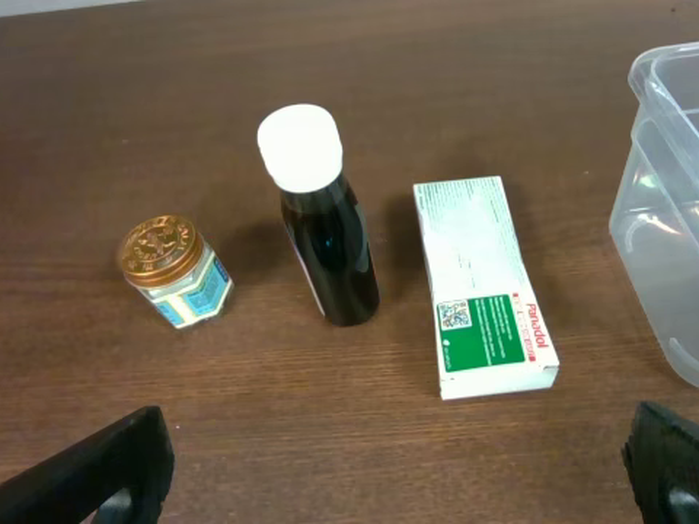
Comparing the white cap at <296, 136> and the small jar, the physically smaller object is the white cap.
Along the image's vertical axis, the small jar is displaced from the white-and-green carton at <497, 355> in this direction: up.
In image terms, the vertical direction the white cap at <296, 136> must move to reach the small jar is down.
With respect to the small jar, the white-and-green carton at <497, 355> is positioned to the right in the frame.
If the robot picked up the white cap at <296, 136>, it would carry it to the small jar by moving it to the left in the frame.
